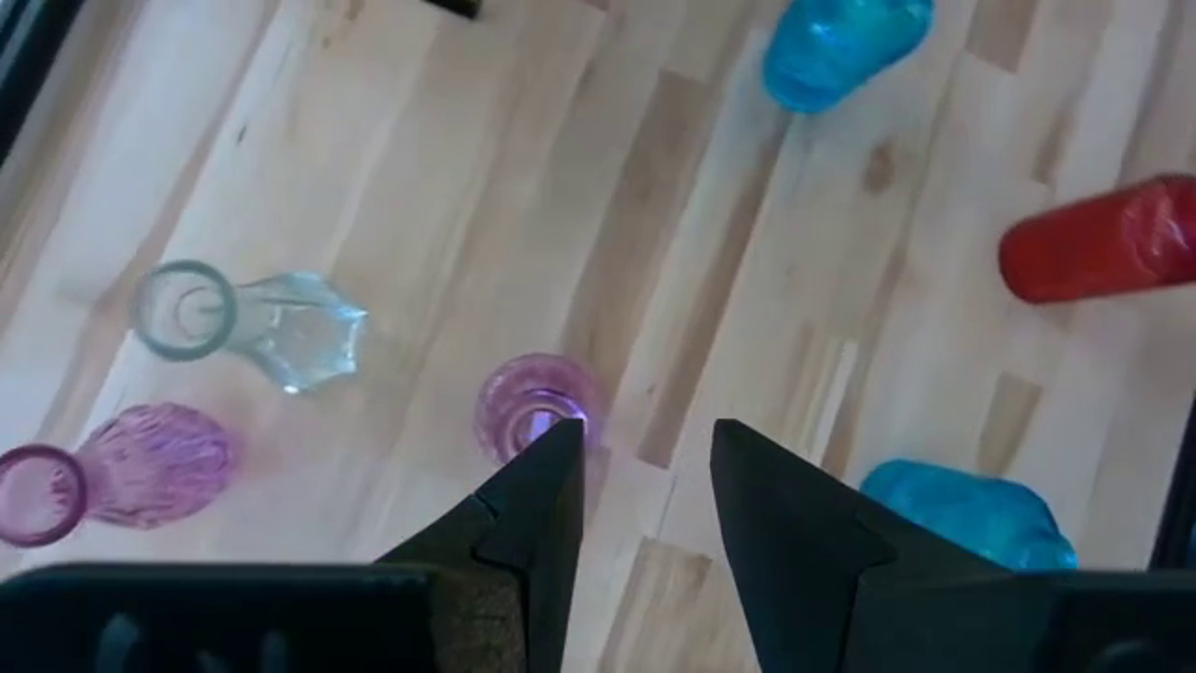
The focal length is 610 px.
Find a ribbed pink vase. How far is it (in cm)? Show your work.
Pixel: (146, 473)
Opposite edges: (108, 422), (125, 525)
Size in the image = √((125 − 108)² + (525 − 422)²) = 104 px
Physical size ≈ 4.8 cm
Depth = focal length × physical size / size in the image = 610 × 4.8 / 104 = 28.2 cm
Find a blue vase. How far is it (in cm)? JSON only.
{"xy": [841, 38], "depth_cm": 30.3}
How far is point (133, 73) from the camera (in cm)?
33.9
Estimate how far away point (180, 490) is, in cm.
27.8
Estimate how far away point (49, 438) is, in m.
0.32
